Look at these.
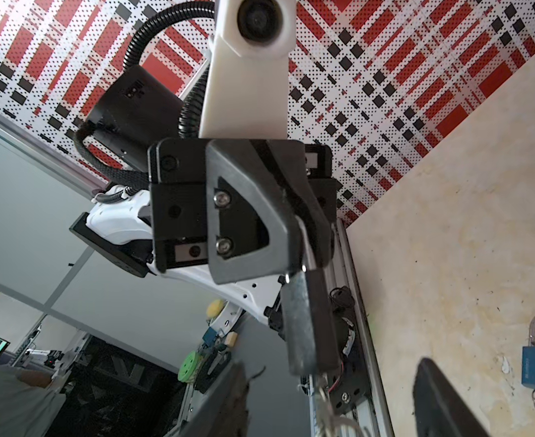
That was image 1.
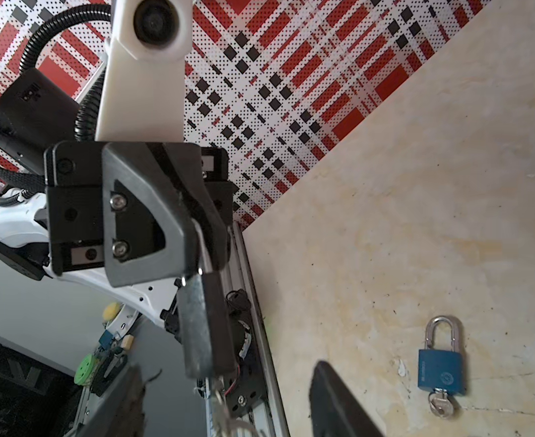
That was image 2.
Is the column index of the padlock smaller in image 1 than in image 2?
no
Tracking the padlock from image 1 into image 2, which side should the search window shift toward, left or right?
left
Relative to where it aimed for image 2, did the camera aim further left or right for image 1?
left
